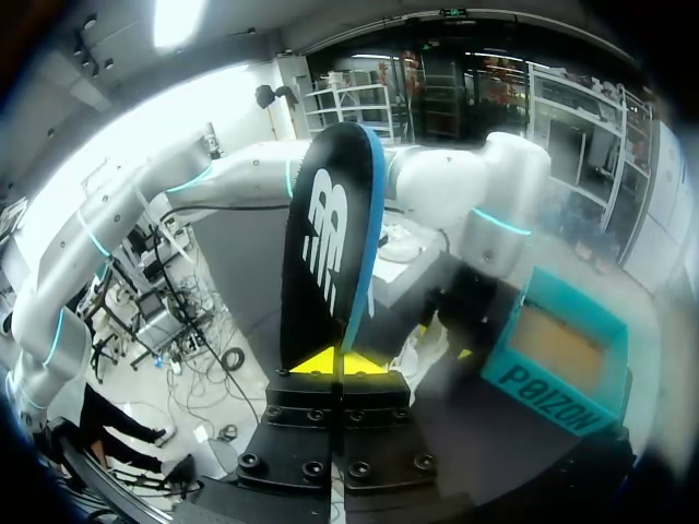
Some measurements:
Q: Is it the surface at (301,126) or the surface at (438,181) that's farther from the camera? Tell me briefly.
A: The surface at (301,126) is further away.
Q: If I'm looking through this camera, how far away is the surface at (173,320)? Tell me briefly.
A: 5.0 ft or so.
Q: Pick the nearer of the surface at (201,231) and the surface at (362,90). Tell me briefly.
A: The surface at (201,231) is nearer the lens.
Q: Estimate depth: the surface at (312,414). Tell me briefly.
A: It's 0.2 ft away.
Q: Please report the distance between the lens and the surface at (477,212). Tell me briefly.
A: Maybe 0.8 ft.
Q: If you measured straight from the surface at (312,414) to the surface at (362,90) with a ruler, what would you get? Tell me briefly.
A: About 16.1 ft apart.
